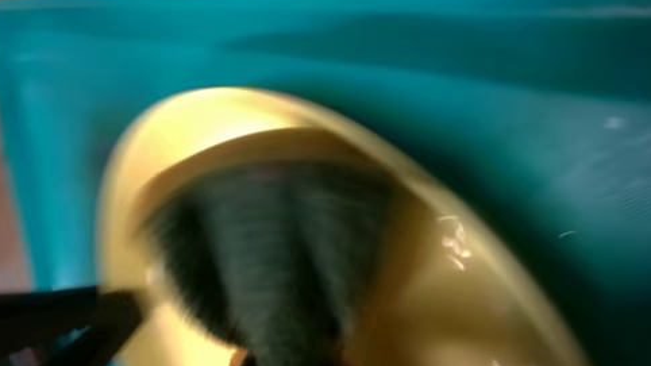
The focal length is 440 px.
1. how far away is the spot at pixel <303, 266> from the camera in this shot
Close to 8.2 cm.
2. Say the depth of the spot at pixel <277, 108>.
Its depth is about 12.1 cm.
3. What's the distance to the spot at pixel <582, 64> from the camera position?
The depth is 7.6 cm.
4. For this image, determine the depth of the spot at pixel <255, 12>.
Maybe 11.5 cm.
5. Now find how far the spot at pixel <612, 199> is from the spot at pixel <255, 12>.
It's about 8.9 cm.
